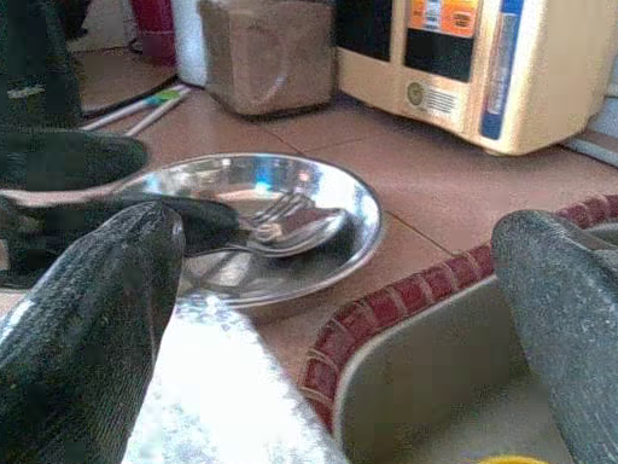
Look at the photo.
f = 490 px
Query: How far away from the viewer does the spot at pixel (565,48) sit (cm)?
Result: Depth: 32.7 centimeters.
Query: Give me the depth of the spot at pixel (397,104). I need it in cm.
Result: The spot at pixel (397,104) sits about 42.3 centimeters away.
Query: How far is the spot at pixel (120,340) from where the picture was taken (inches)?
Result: 2.7 inches from the camera.
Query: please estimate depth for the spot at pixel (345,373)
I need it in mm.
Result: That's 234 millimeters.
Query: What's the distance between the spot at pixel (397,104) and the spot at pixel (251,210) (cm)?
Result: It comes to 19.1 centimeters.
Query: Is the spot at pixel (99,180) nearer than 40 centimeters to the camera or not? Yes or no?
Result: yes
